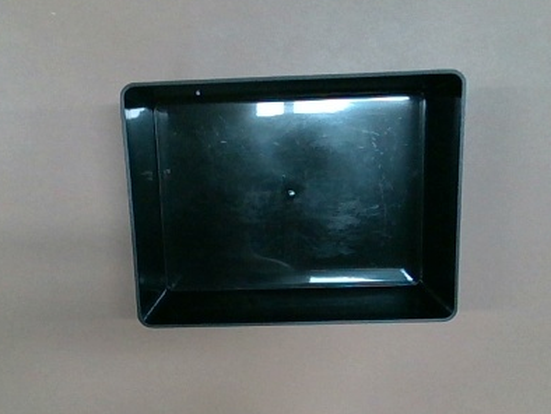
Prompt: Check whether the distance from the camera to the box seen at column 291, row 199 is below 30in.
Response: Yes.

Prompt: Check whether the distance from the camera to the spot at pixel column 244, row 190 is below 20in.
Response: No.

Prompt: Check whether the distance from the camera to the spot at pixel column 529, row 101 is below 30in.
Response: Yes.

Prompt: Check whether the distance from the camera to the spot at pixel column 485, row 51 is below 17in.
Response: No.

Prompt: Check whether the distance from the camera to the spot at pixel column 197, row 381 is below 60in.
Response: Yes.

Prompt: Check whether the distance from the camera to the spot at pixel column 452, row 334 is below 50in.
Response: Yes.

